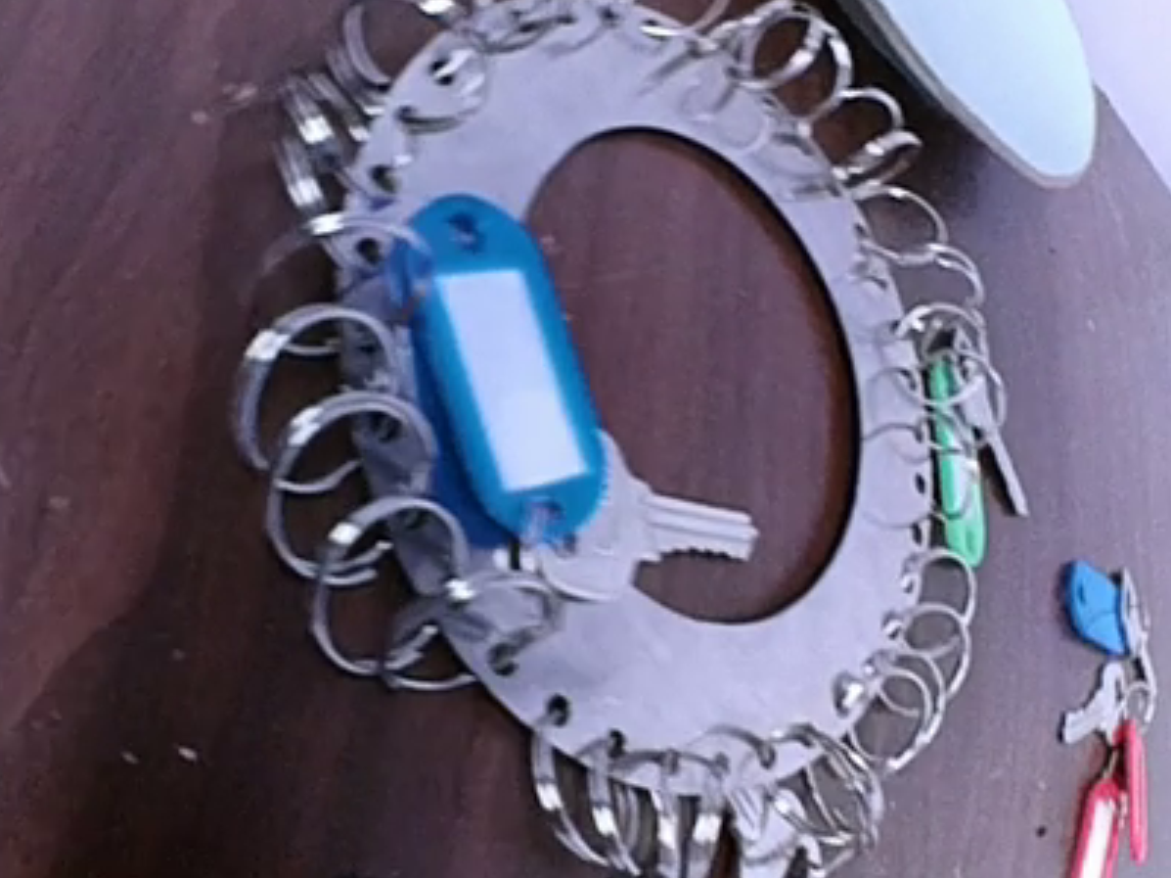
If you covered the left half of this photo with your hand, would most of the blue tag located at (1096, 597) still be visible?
yes
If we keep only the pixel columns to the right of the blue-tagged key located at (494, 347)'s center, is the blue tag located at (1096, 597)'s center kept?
yes
